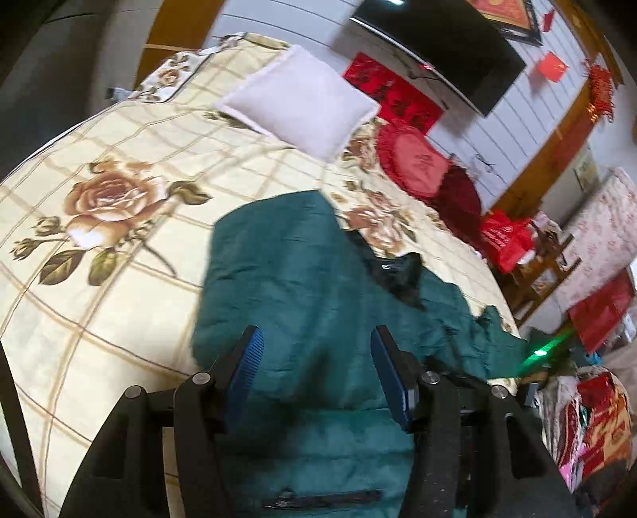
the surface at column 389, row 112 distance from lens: 921 millimetres
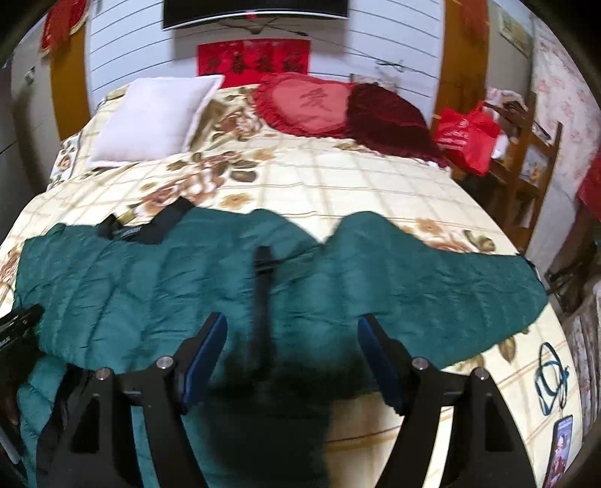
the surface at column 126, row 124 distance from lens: 504 millimetres
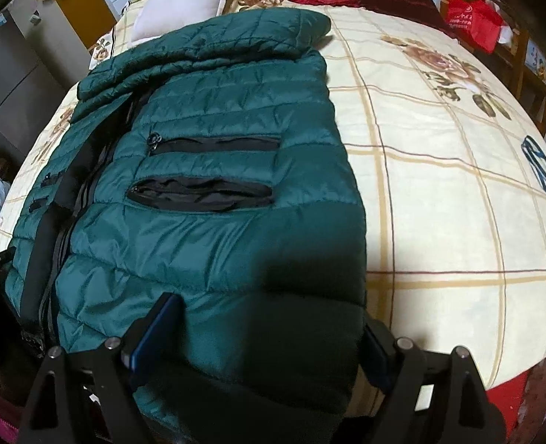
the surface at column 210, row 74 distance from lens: 213 millimetres
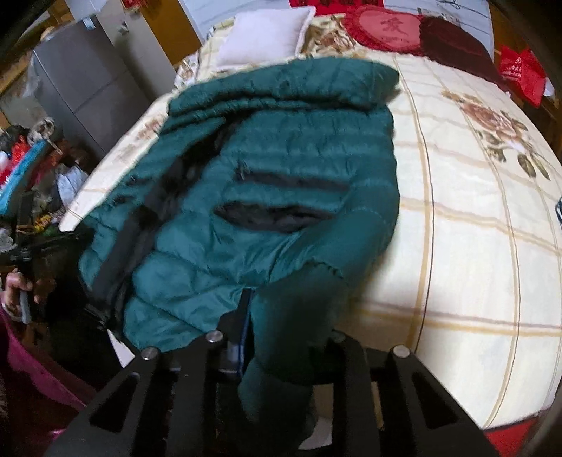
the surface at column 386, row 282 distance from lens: 137 millimetres
